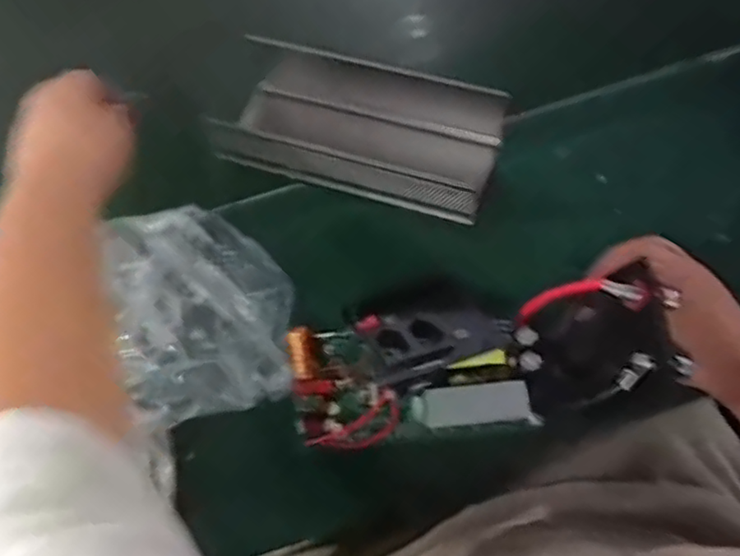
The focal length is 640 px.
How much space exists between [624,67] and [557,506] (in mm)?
1069

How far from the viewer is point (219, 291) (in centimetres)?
52.7

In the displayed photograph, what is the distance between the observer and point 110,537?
0.265 metres

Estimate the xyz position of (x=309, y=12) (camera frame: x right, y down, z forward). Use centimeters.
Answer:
(-12.2, -53.3, 128.9)

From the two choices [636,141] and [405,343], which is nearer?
[405,343]

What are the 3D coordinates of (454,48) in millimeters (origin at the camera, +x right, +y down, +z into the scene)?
(166, -450, 1260)

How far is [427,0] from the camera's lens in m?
1.206

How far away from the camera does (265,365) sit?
484 mm

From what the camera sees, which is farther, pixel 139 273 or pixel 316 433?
pixel 139 273

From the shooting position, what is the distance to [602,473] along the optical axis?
58.2 centimetres

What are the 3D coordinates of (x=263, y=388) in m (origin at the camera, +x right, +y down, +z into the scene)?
(-0.081, 0.084, 0.485)

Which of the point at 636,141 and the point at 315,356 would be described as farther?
the point at 636,141

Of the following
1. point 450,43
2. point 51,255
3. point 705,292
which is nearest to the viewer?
point 51,255

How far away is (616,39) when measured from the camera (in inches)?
49.57

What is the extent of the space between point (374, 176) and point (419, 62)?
894 millimetres

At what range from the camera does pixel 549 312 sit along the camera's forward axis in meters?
0.478

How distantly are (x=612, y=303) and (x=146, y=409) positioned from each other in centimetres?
35.0

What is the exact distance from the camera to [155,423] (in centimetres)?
48.7

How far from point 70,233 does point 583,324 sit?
1.184ft

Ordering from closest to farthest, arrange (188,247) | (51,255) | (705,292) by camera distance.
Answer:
1. (51,255)
2. (705,292)
3. (188,247)

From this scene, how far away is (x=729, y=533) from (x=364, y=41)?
3.632 ft

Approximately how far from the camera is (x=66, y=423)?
0.983ft

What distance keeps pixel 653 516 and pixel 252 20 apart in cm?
111.5
